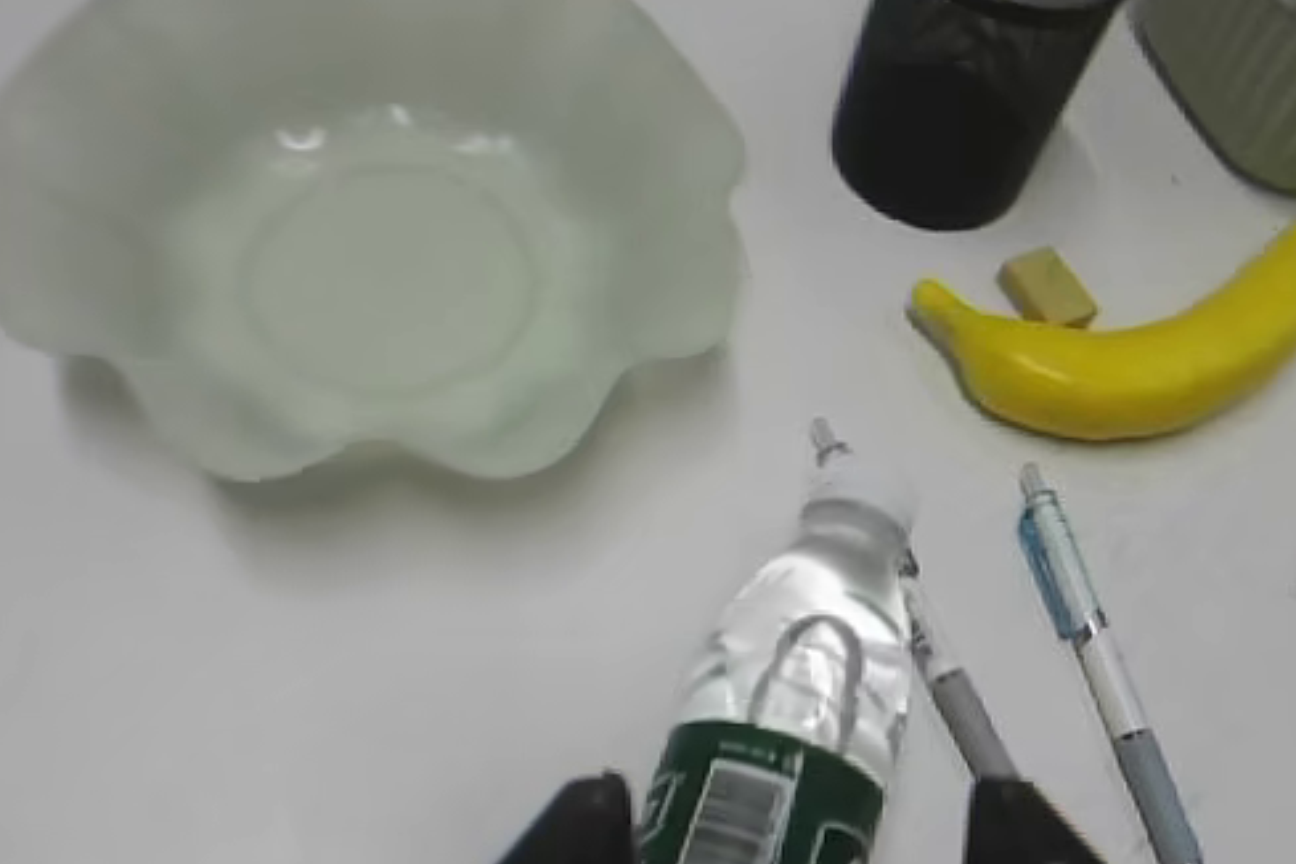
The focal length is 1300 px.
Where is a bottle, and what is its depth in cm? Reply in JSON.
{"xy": [777, 767], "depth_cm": 31.0}
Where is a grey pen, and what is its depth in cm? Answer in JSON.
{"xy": [1048, 541], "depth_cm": 40.9}
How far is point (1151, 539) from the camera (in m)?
0.427
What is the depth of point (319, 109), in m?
0.436
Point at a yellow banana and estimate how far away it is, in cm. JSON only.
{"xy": [1143, 382], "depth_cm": 41.8}
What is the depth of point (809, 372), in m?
0.433
